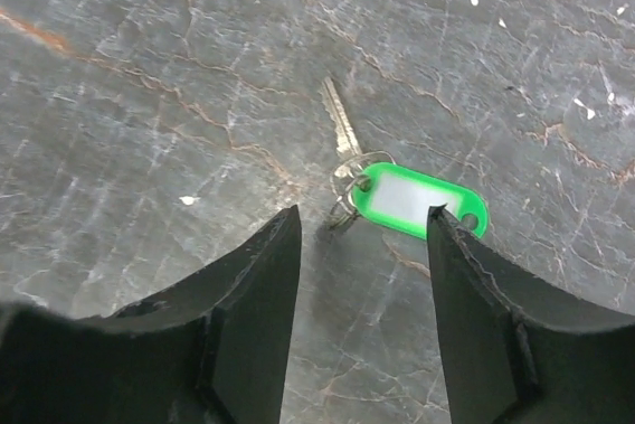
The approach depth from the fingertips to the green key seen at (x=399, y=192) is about 0.020 meters.
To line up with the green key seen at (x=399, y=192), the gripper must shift right.
